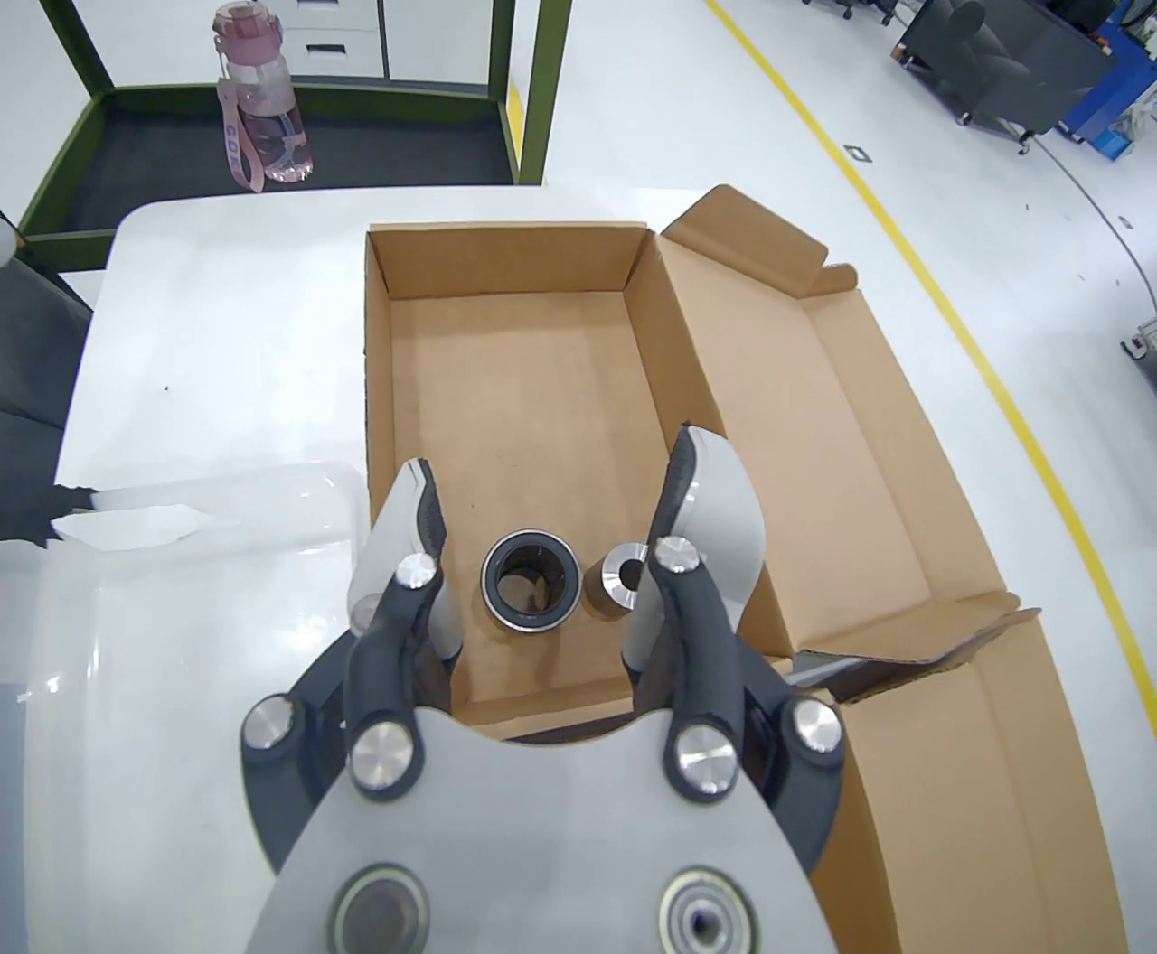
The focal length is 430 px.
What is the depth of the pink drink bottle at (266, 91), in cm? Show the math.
Real size: about 9.4 cm
Edges: (221, 102), (291, 85)
Apparent size = sqrt((291 - 221)^2 + (102 - 85)^2) = 72 px
Depth = focal length * real size / apparent size = 430 * 9.4 / 72 = 56.1 cm
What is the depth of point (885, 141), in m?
1.914
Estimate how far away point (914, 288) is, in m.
1.467
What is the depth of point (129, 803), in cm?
20.9
